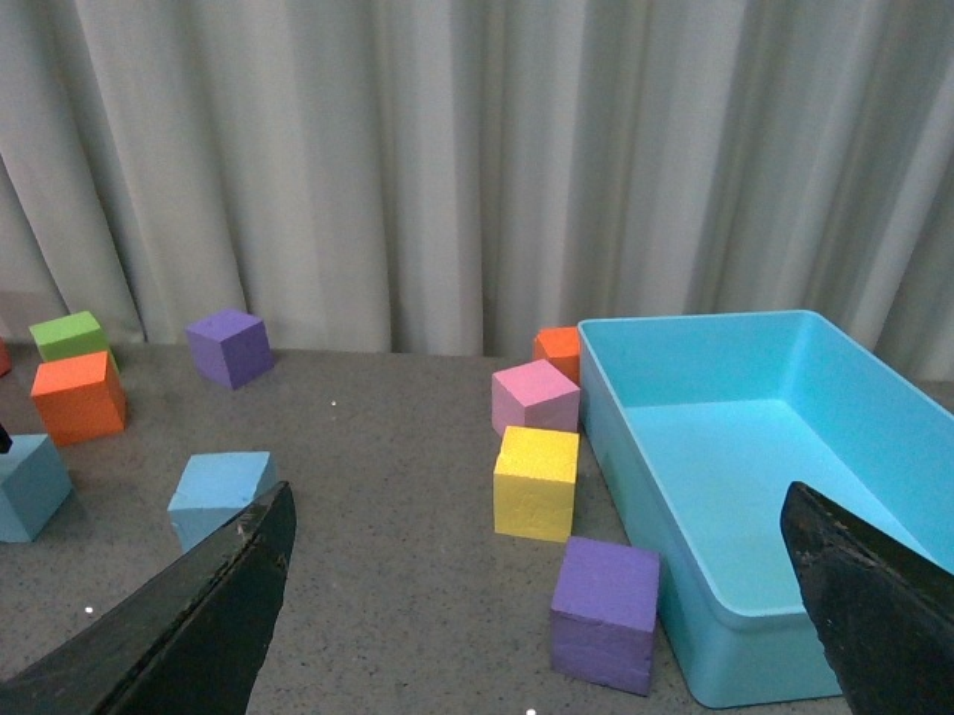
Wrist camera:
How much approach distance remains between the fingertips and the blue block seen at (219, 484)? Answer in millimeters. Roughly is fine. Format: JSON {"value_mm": 248}
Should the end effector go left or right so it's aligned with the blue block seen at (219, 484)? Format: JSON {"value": "left"}
